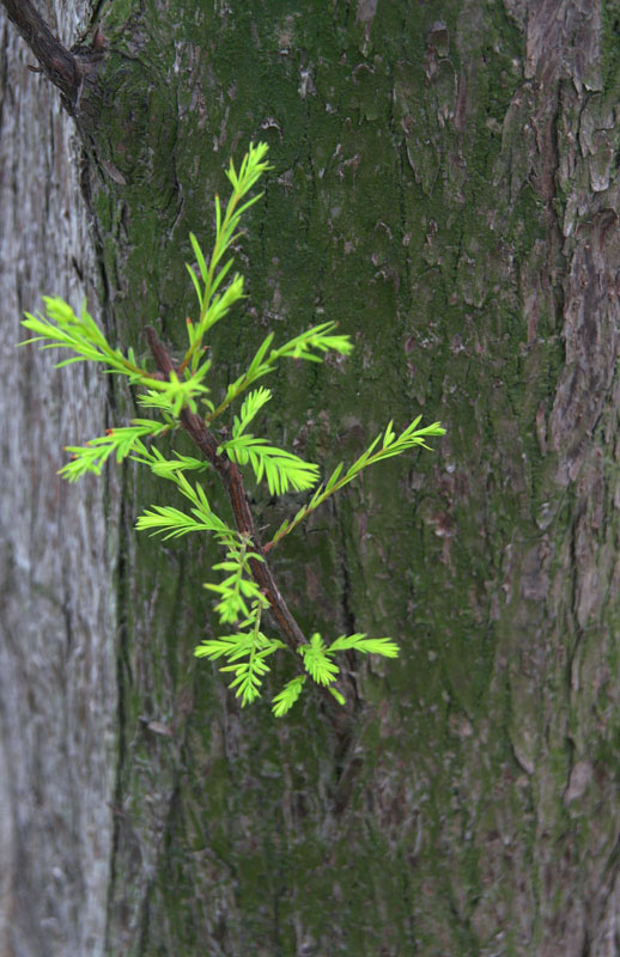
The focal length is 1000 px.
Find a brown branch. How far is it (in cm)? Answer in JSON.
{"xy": [233, 498], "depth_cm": 29.8}
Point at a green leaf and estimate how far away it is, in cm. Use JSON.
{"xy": [272, 464], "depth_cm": 28.4}
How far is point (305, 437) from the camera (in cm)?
39.8
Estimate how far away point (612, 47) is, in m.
0.378
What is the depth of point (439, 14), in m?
0.358
